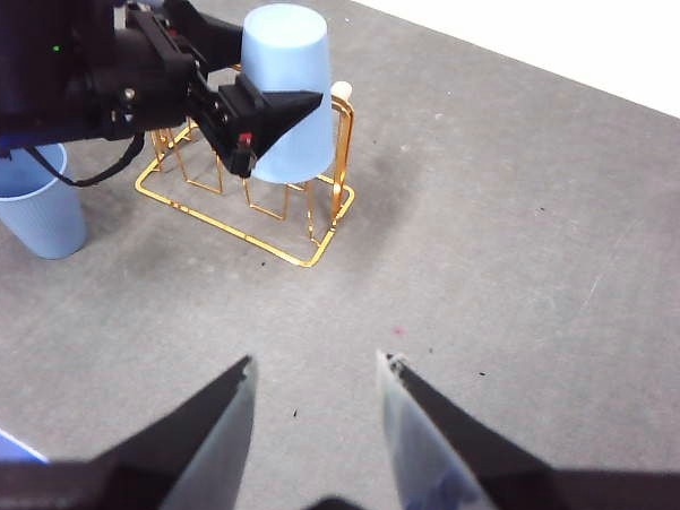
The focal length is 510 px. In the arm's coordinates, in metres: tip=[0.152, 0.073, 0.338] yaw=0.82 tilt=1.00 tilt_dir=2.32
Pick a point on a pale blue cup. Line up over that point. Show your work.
Pale blue cup: pixel (40, 208)
Going straight down, the gripper lands: below the picture
Offset right in the picture ≈ -0.221 m
Offset up in the picture ≈ 0.243 m
Picture right, in the arm's axes = (cos(yaw), sin(yaw)) = (cos(0.82), sin(0.82)) = (0.682, 0.731)
Picture up, in the arm's axes = (-sin(yaw), cos(yaw)) = (-0.731, 0.682)
Move = offset right * picture right + offset up * picture up = -0.221 * (0.682, 0.731) + 0.243 * (-0.731, 0.682) = (-0.328, 0.004) m
New position = tip + move = (0.152, 0.073) + (-0.328, 0.004) = (-0.176, 0.077) m
Length of the move = sqrt((-0.328)^2 + 0.004^2) = 0.328 m
Lined up already (within 0.02 m)? 0.328 >= 0.02, so no
